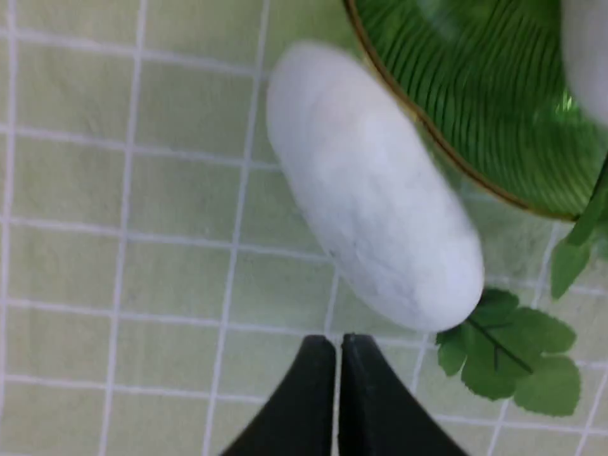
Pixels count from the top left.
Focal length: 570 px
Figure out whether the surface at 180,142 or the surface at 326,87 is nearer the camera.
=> The surface at 326,87.
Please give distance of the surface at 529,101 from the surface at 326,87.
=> 0.10 metres.
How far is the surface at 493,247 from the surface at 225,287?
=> 0.12 metres.
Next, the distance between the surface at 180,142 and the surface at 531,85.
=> 0.15 metres.
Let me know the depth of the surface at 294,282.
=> 0.26 metres.
